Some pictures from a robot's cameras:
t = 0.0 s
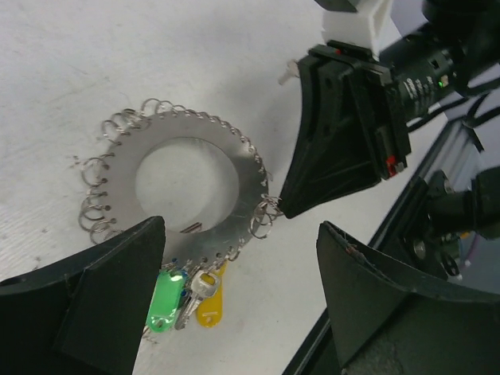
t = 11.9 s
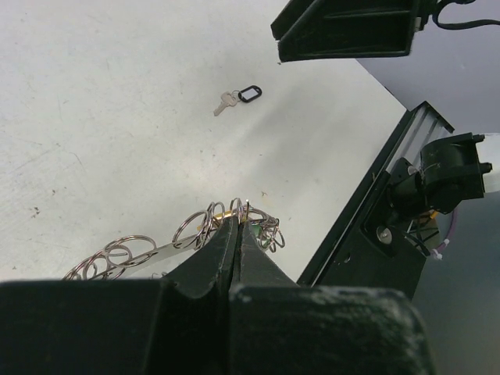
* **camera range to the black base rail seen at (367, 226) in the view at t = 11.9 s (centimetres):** 46.7
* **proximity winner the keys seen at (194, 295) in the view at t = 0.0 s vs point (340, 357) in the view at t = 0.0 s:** point (340, 357) in the view at t = 0.0 s
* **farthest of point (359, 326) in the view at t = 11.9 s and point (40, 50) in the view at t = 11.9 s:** point (40, 50) in the view at t = 11.9 s
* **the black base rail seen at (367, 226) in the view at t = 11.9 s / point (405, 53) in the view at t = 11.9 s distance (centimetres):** 32.0
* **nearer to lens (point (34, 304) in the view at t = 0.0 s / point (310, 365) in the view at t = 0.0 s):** point (34, 304) in the view at t = 0.0 s
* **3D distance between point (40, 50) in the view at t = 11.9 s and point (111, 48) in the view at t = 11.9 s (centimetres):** 8.5
